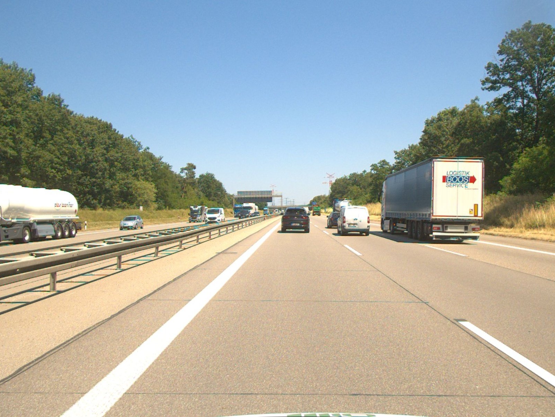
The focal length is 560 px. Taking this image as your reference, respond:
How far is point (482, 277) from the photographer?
42.8 ft

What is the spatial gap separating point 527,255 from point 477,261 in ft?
12.3

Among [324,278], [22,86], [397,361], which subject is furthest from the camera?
[22,86]

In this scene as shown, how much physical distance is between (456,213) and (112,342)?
22065mm

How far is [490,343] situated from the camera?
660cm

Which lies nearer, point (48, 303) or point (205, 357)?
point (205, 357)

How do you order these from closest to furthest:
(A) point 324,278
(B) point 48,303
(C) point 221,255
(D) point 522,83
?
1. (B) point 48,303
2. (A) point 324,278
3. (C) point 221,255
4. (D) point 522,83

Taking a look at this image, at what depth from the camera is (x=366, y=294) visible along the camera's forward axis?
33.9 feet

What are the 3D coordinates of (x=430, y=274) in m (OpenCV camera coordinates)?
(3.79, 1.56, 13.75)

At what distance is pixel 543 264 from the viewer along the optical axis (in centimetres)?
1647

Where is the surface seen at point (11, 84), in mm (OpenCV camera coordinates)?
(-34787, -15397, 74828)

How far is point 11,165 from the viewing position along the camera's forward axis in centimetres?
8009

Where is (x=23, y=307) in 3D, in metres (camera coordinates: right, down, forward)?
(-4.06, 1.50, 9.15)

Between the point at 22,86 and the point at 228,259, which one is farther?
the point at 22,86

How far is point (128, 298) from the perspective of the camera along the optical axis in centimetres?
993

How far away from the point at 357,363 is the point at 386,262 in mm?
11327

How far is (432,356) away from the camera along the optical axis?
19.8 feet

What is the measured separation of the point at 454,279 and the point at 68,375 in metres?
9.51

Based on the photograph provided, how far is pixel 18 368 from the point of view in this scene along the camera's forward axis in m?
5.53

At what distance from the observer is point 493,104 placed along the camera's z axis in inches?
2940

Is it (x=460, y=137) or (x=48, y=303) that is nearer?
(x=48, y=303)

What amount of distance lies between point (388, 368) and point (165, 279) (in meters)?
8.03

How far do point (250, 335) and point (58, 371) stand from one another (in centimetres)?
235
